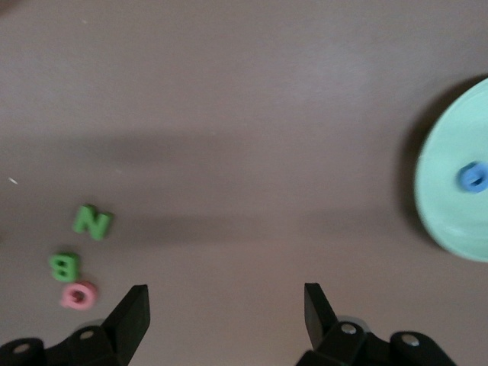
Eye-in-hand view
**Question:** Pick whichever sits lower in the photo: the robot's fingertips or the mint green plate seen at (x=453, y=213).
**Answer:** the robot's fingertips

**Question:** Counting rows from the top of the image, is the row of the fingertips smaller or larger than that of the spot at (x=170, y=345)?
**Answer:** smaller

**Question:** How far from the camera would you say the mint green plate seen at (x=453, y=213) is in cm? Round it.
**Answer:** ~32 cm

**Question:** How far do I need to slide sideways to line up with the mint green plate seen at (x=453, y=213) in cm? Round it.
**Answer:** 24 cm right

